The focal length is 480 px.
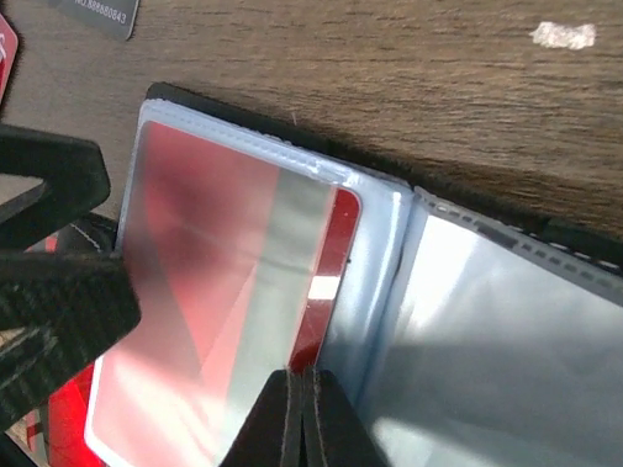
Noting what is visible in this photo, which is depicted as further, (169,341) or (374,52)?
(169,341)

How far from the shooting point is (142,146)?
10.5 cm

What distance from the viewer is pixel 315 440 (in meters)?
0.068

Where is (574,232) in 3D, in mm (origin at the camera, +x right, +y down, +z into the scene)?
(39, 0, 73)

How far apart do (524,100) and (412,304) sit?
0.037 meters

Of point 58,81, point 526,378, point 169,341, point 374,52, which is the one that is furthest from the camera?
point 58,81

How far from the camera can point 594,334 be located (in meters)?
0.062

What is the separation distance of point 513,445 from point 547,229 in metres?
0.032

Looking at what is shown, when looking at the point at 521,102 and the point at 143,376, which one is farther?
the point at 143,376

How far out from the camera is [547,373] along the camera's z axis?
0.066 metres

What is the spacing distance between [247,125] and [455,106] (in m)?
0.046

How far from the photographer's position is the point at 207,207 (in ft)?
0.325

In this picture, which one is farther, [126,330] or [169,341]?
[169,341]

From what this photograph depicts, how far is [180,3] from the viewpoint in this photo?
0.117 metres

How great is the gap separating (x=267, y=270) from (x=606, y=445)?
5.9 cm

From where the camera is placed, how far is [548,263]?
65 millimetres

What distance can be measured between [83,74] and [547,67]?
129 millimetres

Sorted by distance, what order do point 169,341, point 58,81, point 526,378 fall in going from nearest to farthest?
1. point 526,378
2. point 169,341
3. point 58,81

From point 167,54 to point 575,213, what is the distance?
0.329 ft

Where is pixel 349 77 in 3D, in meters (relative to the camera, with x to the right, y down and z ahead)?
(0.007, -0.030, 0.092)

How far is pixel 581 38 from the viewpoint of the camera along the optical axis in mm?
71

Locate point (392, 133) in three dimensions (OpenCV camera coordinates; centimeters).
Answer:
(1.5, -1.8, 8.8)

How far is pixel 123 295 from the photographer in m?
0.084
